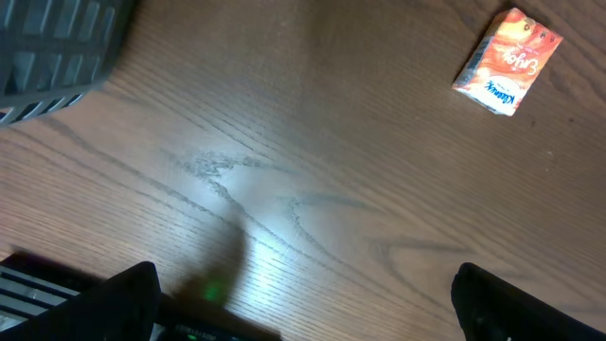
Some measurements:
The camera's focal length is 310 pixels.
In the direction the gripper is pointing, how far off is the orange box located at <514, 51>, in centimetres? The orange box located at <514, 51>: 20.1 centimetres.
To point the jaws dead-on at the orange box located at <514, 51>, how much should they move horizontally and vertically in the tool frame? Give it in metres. The gripper should go 0.175 metres to the right and 0.050 metres up.
